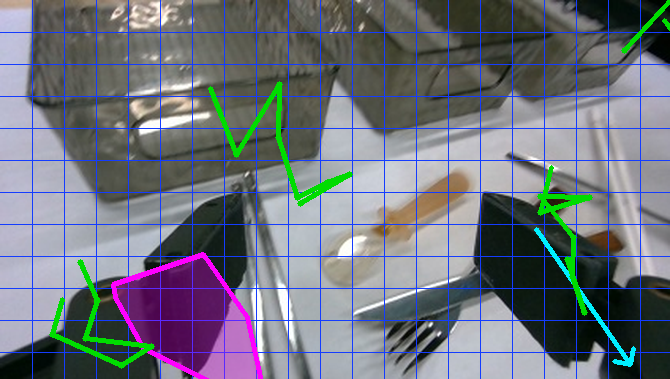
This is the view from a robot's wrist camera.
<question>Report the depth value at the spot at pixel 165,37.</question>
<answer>~12.9 inches</answer>
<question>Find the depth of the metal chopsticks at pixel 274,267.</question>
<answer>~7.9 inches</answer>
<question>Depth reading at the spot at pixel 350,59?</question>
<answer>~11.6 inches</answer>
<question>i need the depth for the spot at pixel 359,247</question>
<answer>~8.6 inches</answer>
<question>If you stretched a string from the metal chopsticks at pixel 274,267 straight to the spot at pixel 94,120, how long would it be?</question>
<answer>~4.6 inches</answer>
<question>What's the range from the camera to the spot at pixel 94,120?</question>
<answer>~6.4 inches</answer>
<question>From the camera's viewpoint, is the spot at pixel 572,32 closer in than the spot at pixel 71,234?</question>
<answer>No</answer>
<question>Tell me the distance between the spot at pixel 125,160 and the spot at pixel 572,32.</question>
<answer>~14.3 inches</answer>
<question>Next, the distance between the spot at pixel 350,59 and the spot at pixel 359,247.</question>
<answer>~6.6 inches</answer>
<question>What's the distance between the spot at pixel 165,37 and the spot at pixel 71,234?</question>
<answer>~8.6 inches</answer>
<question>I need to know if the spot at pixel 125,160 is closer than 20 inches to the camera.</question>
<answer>Yes</answer>
